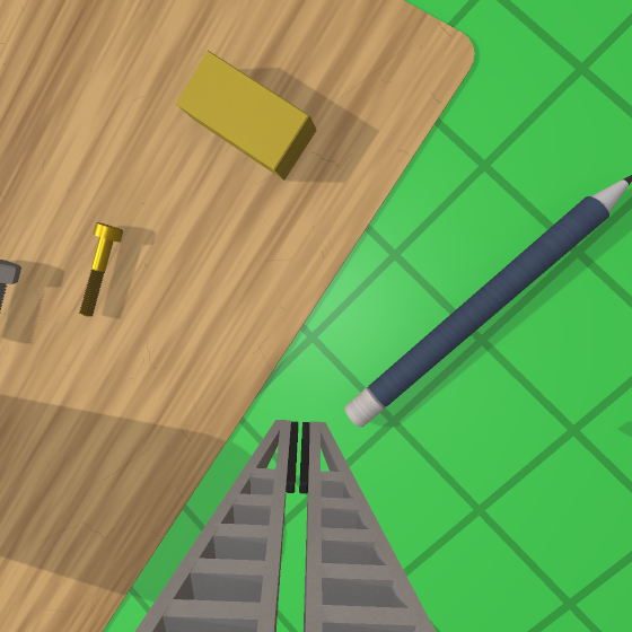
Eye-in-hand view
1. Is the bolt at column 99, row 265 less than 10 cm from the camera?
No.
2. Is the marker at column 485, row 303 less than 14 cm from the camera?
No.
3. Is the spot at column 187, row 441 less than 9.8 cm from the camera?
No.
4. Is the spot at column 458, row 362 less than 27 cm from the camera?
Yes.
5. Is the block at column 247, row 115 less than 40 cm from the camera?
Yes.
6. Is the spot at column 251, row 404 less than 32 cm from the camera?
Yes.
